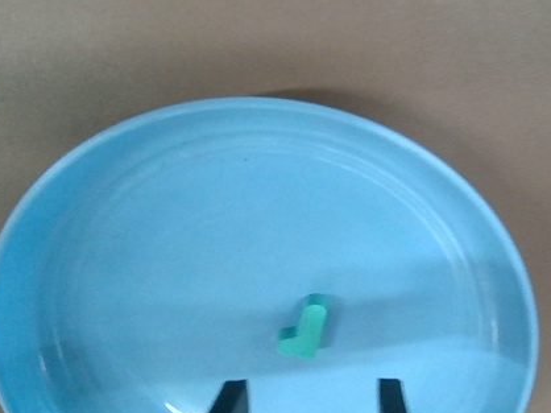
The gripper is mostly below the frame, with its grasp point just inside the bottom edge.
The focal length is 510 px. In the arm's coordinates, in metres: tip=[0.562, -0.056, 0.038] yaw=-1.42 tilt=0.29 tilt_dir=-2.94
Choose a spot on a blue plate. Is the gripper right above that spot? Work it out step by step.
Blue plate: at (152, 268)
Spot straight below the gripper: (317, 344)
Gap right in the image: about -0.061 m
Gap up in the image: about 0.031 m
Image right, in the arm's axes = (cos(yaw), sin(yaw)) = (cos(-1.42), sin(-1.42)) = (0.150, -0.989)
Image up, in the arm's axes = (-sin(yaw), cos(yaw)) = (0.989, 0.150)
Move = gap right * image right + gap up * image up = -0.061 * (0.150, -0.989) + 0.031 * (0.989, 0.150) = (0.022, 0.065) m
Target = tip + move = (0.562, -0.056) + (0.022, 0.065) = (0.584, 0.009) m
Distance to move = sqrt(0.022^2 + 0.065^2) = 0.069 m
Lined up (within 0.02 m)? 0.069 >= 0.02, so no
